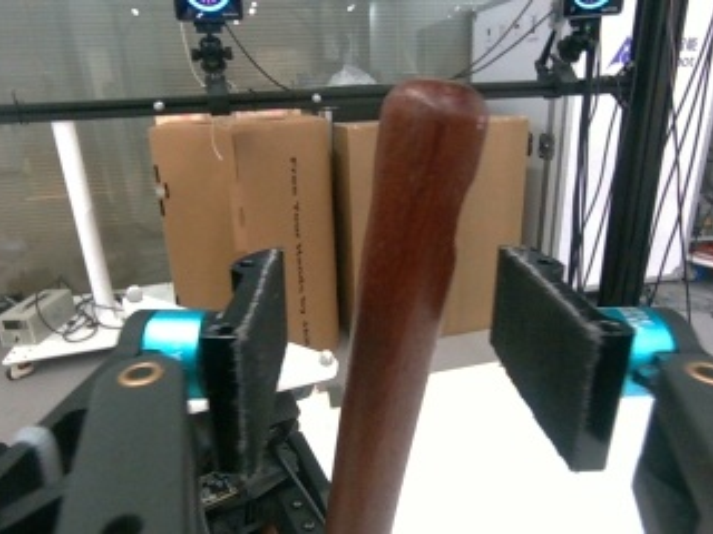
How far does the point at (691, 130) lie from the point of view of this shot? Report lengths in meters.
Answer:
2.13
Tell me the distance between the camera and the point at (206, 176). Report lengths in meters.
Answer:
1.61
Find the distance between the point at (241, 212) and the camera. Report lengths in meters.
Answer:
1.26
